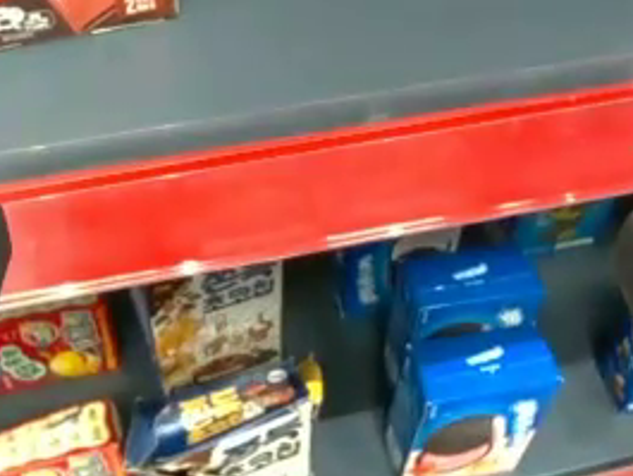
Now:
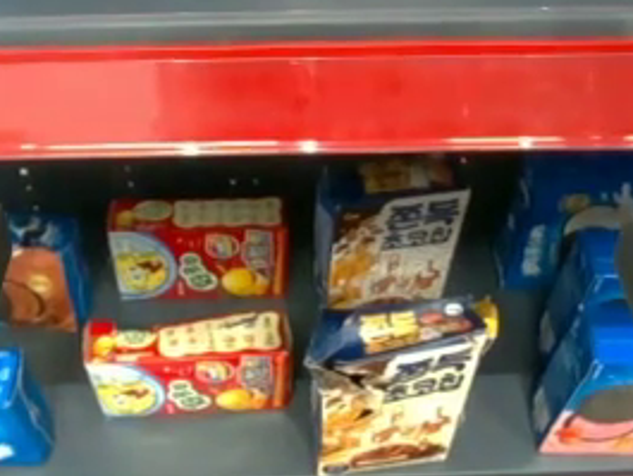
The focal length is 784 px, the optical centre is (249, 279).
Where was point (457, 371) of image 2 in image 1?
[291, 439]
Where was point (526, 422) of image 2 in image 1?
[383, 461]
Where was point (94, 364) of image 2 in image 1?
out of view
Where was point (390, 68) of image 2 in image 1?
[82, 203]
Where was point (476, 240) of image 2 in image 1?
[311, 273]
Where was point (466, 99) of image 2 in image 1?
[179, 221]
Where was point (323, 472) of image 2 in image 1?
out of view
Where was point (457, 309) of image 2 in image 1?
[280, 375]
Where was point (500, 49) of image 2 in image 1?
[203, 163]
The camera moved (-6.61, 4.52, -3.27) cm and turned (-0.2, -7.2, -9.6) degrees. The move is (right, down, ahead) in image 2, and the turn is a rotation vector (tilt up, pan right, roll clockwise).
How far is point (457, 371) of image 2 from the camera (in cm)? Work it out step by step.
Match in image 1: (291, 439)
Lens distortion: small
Without the rotation = (291, 439) rotated by (0.2, 7.2, 9.6) degrees = (363, 451)
Shift in x = 363 - 457 = -94 px
Pixels from centre = 363 - 249 = 114 px
Depth = (focal length · move right - pixels from centre · move ahead) / shift = (784 · (-6.61) - 114 · (-3.27)) / (-94) = (-5182.24 - (-372.78)) / (-94) = -4809.46 / (-94) = 51.2 cm
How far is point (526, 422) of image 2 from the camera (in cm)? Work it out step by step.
Match in image 1: (383, 461)
Lens distortion: small
Without the rotation = (383, 461) rotated by (0.2, 7.2, 9.6) degrees = (453, 492)
Shift in x = 453 - 526 = -73 px
Pixels from centre = 453 - 249 = 204 px
Depth = (focal length · move right - pixels from centre · move ahead) / shift = (784 · (-6.61) - 204 · (-3.27)) / (-73) = (-5182.24 - (-667.08)) / (-73) = -4515.16 / (-73) = 61.9 cm
